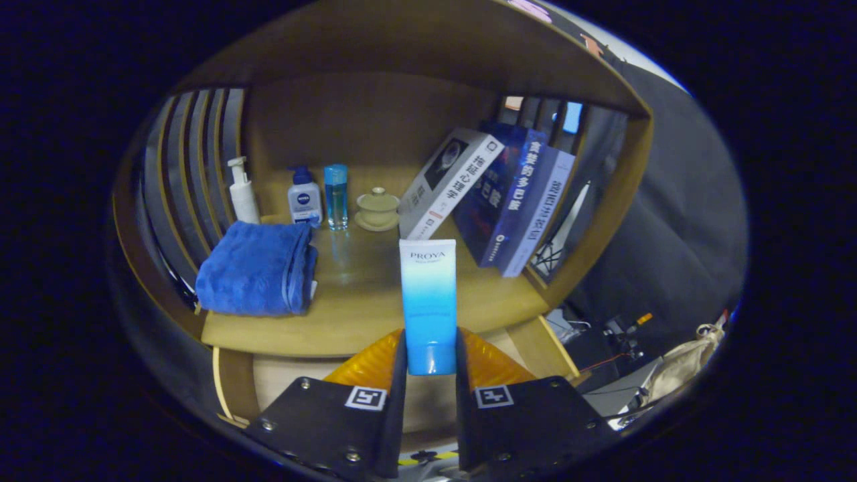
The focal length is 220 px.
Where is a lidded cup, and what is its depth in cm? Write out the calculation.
Position in the image: (377, 209)
Opposite edges: (357, 209), (398, 209)
Apparent size = 398 − 357 = 41 px
Real size ≈ 7.2 cm
Depth = focal length × real size ÷ apparent size = 220 × 7.2 ÷ 41 = 38.6 cm
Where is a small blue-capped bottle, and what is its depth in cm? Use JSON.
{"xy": [304, 197], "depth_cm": 33.1}
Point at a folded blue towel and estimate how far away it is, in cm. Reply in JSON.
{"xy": [258, 268], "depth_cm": 20.1}
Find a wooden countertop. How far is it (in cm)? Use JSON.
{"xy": [361, 301], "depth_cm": 27.1}
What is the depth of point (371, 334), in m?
0.234
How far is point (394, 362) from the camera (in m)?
0.097
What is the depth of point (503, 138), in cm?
27.8
